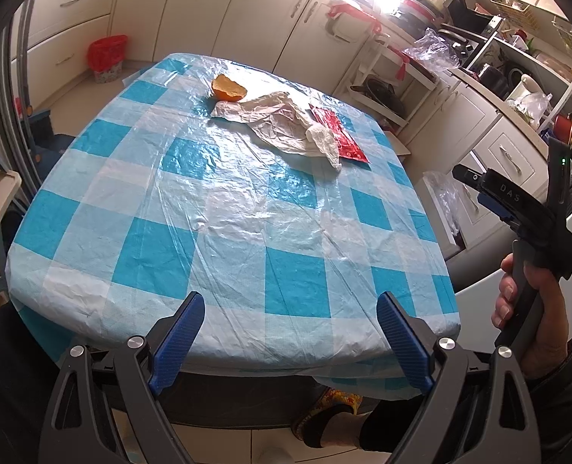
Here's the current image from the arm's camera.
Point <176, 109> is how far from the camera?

That's 24.5 cm.

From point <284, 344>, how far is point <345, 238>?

It comes to 12.7 cm.

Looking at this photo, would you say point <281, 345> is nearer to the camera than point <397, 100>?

yes

